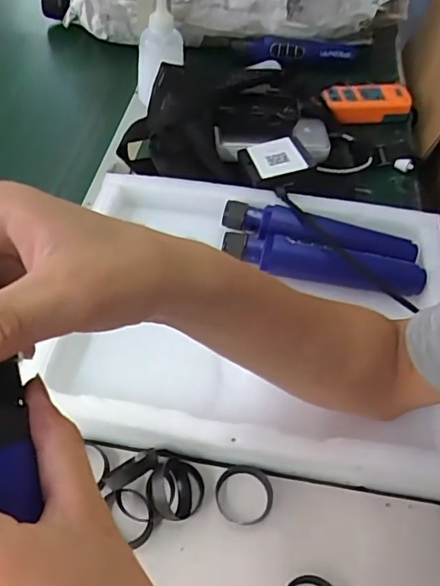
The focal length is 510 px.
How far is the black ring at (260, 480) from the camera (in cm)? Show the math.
Opposite edges: (244, 465), (244, 526)
Physical size: about 4.7 cm
Size in the image = 526 - 465 = 61 px
Distance = focal length * physical size / size in the image = 510 * 4.7 / 61 = 39.3 cm
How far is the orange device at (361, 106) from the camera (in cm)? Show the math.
Opposite edges: (326, 105), (412, 101)
Physical size: about 11.6 cm
Size in the image = sqrt((412 - 326)^2 + (105 - 101)^2) = 86 px
Distance = focal length * physical size / size in the image = 510 * 11.6 / 86 = 68.8 cm
